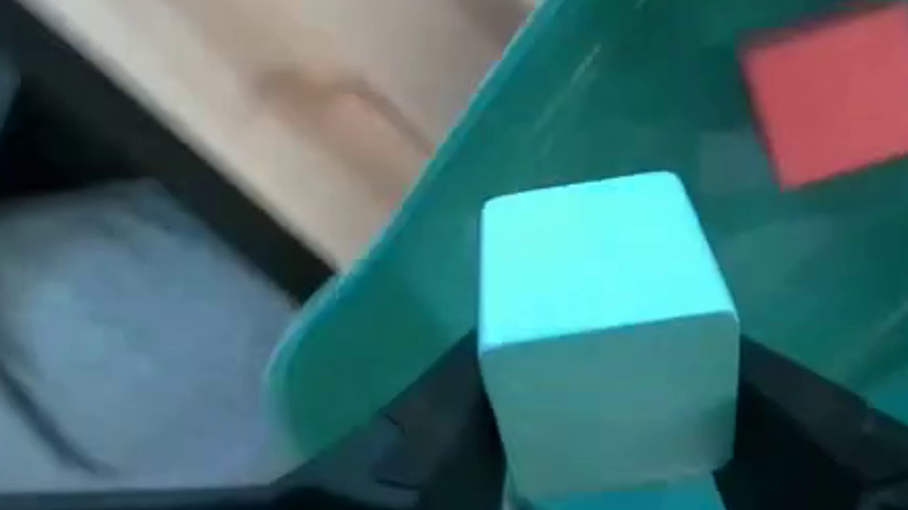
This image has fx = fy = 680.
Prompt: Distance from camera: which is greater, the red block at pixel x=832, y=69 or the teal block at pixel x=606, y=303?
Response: The red block

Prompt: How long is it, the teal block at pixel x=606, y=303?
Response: 39 millimeters

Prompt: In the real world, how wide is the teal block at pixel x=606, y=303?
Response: 28 millimeters

